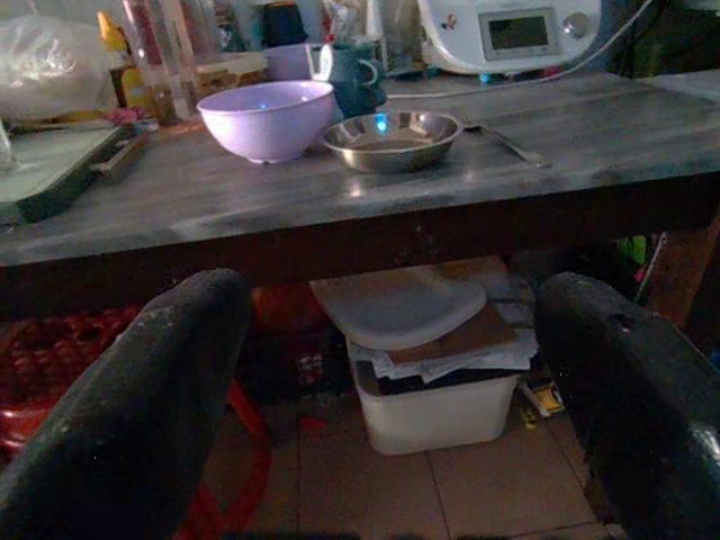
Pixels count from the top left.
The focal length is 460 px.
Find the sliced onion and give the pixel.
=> no sliced onion in view
Any white appliance in view? Answer yes or no.
=> yes
